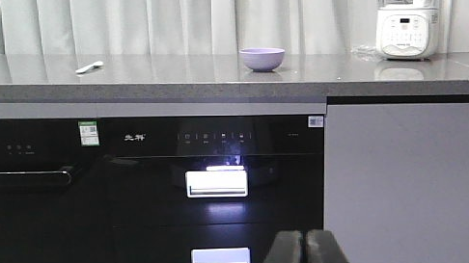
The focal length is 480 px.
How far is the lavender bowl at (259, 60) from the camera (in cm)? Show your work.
Physical size ≈ 11.6 cm
Edges: (242, 60), (283, 60)
Size in the image = 283 - 242 = 41 px
Depth = focal length · physical size / size in the image = 480 · 11.6 / 41 = 135.8 cm
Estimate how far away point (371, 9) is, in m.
1.815
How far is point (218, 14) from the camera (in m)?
1.781
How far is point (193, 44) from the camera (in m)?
1.678
